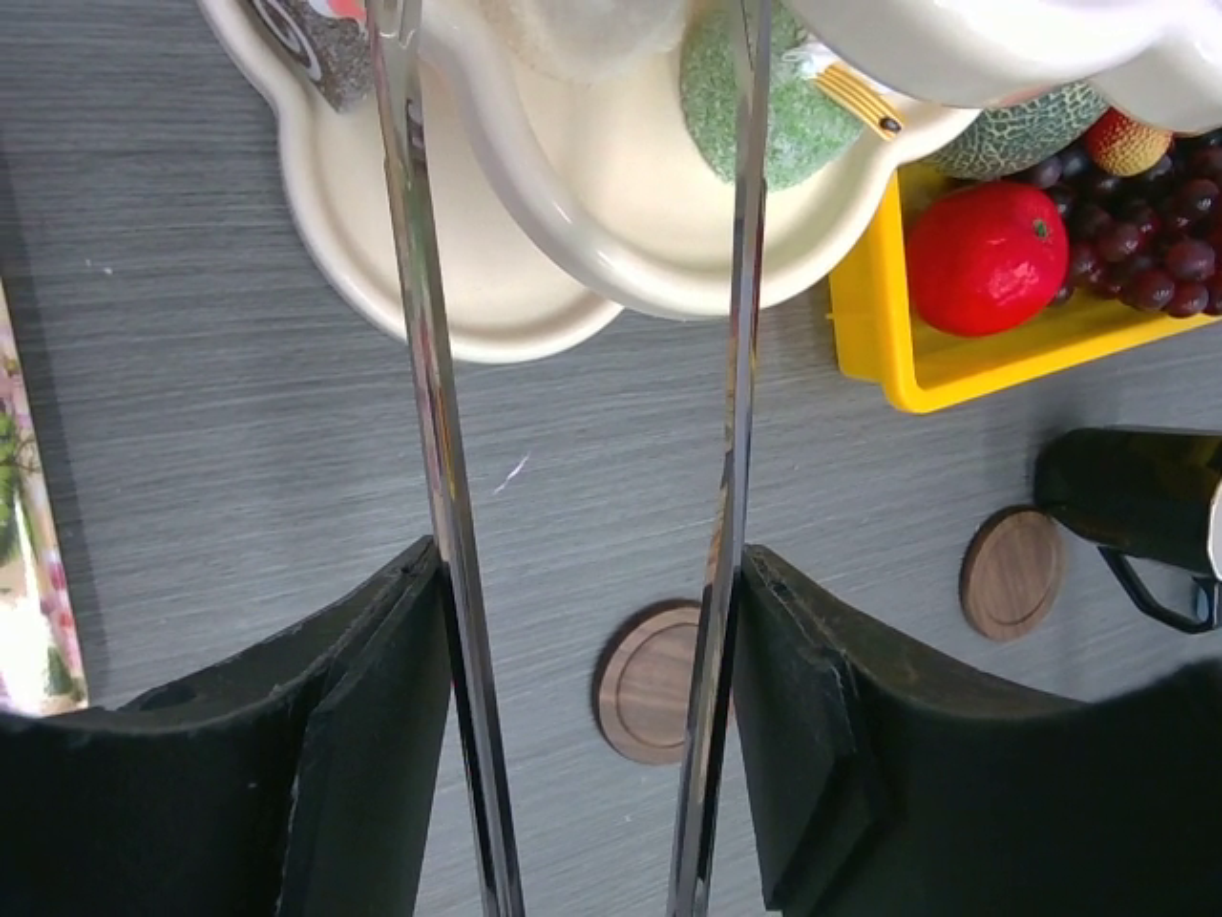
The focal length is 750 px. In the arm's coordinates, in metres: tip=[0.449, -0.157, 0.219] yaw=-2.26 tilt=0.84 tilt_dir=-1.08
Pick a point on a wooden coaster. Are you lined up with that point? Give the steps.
Wooden coaster: pixel (1012, 574)
Spot straight below the gripper: (423, 456)
Error right in the picture: about 0.376 m
Error up in the picture: about -0.095 m
Picture right, in the arm's axes = (cos(yaw), sin(yaw)) = (cos(-2.26), sin(-2.26)) = (-0.636, -0.772)
Picture up, in the arm's axes = (-sin(yaw), cos(yaw)) = (0.772, -0.636)
Move = error right * picture right + error up * picture up = 0.376 * (-0.636, -0.772) + (-0.095) * (0.772, -0.636) = (-0.312, -0.230) m
Target = tip + move = (0.449, -0.157) + (-0.312, -0.230) = (0.137, -0.387) m
Distance to move = sqrt((-0.312)^2 + (-0.230)^2) = 0.388 m
Lined up (within 0.02 m)? 0.388 >= 0.02, so no
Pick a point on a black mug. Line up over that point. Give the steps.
Black mug: pixel (1138, 491)
Spot straight below the gripper: (423, 456)
Error right in the picture: about 0.384 m
Error up in the picture: about -0.031 m
Picture right, in the arm's axes = (cos(yaw), sin(yaw)) = (cos(-2.26), sin(-2.26)) = (-0.636, -0.772)
Picture up, in the arm's axes = (-sin(yaw), cos(yaw)) = (0.772, -0.636)
Move = error right * picture right + error up * picture up = 0.384 * (-0.636, -0.772) + (-0.031) * (0.772, -0.636) = (-0.268, -0.277) m
Target = tip + move = (0.449, -0.157) + (-0.268, -0.277) = (0.181, -0.434) m
Distance to move = sqrt((-0.268)^2 + (-0.277)^2) = 0.385 m
Lined up to begin with (within 0.02 m)? 0.385 >= 0.02, so no
